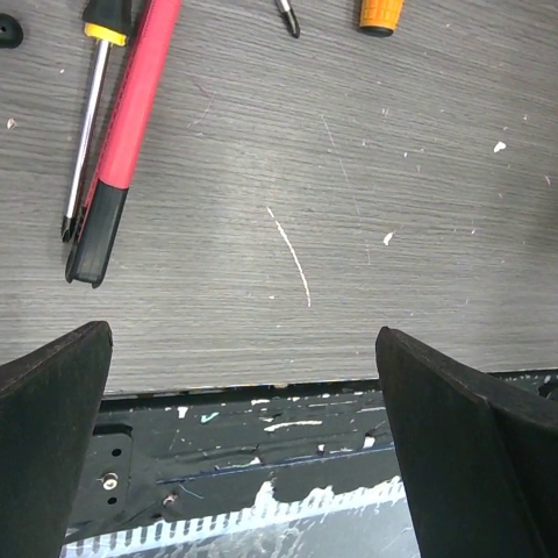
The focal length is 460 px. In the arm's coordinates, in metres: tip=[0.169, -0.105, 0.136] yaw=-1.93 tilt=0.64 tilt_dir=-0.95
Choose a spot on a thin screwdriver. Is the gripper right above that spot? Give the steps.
Thin screwdriver: pixel (100, 28)
Where the gripper would land: (159, 237)
Gap right in the picture ≈ -0.024 m
Gap up in the picture ≈ 0.101 m
Picture right, in the arm's axes = (cos(yaw), sin(yaw)) = (cos(-1.93), sin(-1.93)) = (-0.352, -0.936)
Picture up, in the arm's axes = (-sin(yaw), cos(yaw)) = (0.936, -0.352)
Move = gap right × picture right + gap up × picture up = -0.024 × (-0.352, -0.936) + 0.101 × (0.936, -0.352) = (0.103, -0.013) m
Goal = tip + move = (0.169, -0.105) + (0.103, -0.013) = (0.272, -0.118) m
Distance to move = √(0.103² + (-0.013)²) = 0.104 m
Lined up (within 0.02 m)? 0.104 ≥ 0.02, so no
